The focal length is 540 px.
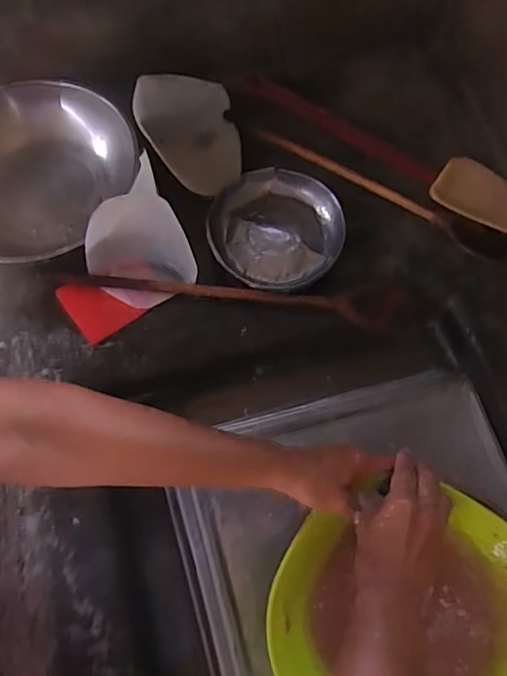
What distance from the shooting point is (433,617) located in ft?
1.565

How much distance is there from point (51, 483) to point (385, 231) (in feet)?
1.487

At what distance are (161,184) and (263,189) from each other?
0.128 meters

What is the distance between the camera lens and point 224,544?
550 millimetres

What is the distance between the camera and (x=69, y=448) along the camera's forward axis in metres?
0.370

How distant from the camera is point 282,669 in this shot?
436mm

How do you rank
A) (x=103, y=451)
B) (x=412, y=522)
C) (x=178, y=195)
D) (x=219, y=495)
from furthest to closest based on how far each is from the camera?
1. (x=178, y=195)
2. (x=219, y=495)
3. (x=412, y=522)
4. (x=103, y=451)

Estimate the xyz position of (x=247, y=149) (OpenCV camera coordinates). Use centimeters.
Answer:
(-0.9, -25.3, 72.2)

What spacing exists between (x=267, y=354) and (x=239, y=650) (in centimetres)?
30.2

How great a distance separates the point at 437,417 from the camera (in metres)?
0.604

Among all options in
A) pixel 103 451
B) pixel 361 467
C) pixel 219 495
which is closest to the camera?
pixel 103 451

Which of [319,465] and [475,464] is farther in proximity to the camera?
[475,464]

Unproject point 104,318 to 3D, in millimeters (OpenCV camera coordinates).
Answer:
(-168, -22, 607)

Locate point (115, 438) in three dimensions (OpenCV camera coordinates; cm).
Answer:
(-10.0, 7.3, 38.8)

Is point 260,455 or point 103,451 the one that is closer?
point 103,451

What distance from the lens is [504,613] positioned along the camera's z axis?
473 millimetres

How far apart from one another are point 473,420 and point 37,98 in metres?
0.641

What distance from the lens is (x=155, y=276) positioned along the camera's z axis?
622 mm

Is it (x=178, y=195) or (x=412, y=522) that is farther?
(x=178, y=195)

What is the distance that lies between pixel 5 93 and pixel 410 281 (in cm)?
52.7

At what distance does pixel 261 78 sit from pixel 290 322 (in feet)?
1.144

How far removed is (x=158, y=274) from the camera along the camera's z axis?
622 mm

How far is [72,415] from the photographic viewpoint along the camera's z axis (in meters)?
0.374
